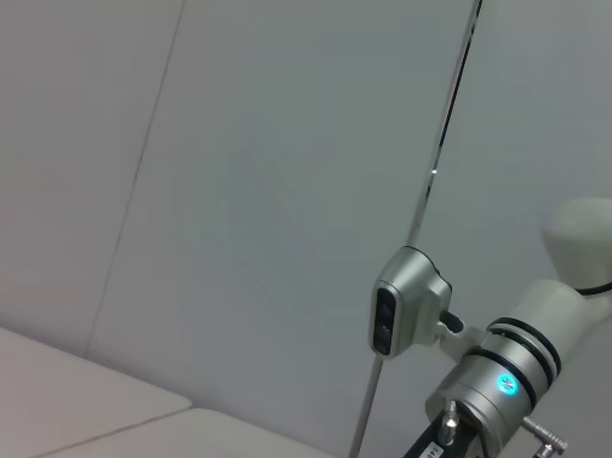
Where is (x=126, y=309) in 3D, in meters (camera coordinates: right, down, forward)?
(-0.224, 0.101, 0.931)

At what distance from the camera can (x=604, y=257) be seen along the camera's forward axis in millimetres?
581

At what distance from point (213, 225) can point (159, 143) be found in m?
0.129

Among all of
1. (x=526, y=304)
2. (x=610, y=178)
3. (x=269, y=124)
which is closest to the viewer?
(x=526, y=304)

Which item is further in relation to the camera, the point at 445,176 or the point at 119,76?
the point at 119,76

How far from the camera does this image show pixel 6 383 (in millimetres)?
773

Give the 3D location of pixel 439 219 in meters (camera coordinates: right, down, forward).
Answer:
(0.149, -0.010, 0.823)

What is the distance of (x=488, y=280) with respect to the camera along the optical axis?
80.3cm

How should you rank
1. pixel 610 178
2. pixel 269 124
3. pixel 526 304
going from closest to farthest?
pixel 526 304 → pixel 610 178 → pixel 269 124

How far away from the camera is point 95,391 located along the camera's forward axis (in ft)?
2.685

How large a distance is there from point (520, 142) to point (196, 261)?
15.90 inches

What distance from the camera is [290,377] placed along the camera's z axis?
86.2cm

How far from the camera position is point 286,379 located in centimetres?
86.3

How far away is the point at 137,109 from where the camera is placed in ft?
3.075

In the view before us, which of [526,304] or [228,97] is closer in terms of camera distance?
[526,304]

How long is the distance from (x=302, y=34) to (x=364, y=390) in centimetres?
42.3

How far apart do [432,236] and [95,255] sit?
427 mm

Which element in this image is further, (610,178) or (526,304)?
(610,178)

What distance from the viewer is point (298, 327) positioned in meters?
0.862

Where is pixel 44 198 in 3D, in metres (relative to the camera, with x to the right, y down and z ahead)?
(-0.340, -0.040, 0.970)

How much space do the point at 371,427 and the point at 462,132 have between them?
34.4 centimetres

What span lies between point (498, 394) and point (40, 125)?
2.300ft

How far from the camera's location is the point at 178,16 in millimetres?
926
